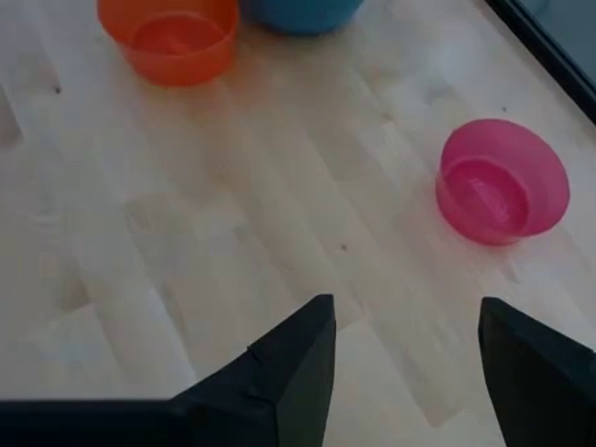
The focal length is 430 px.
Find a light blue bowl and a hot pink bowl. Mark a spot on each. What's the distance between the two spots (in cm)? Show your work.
Light blue bowl: pixel (286, 22), depth ≈ 42.1 cm
Hot pink bowl: pixel (502, 182), depth ≈ 42.4 cm
Offset across the image ≈ 26.3 cm
Depth offset = 42.4 − 42.1 = 0.3 cm
Distance = √(offset across the image² + depth offset²) = √(26.3² + 0.3²) = 26.3 cm
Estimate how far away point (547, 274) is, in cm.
39.6
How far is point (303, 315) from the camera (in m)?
0.091
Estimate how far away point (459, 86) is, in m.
0.472
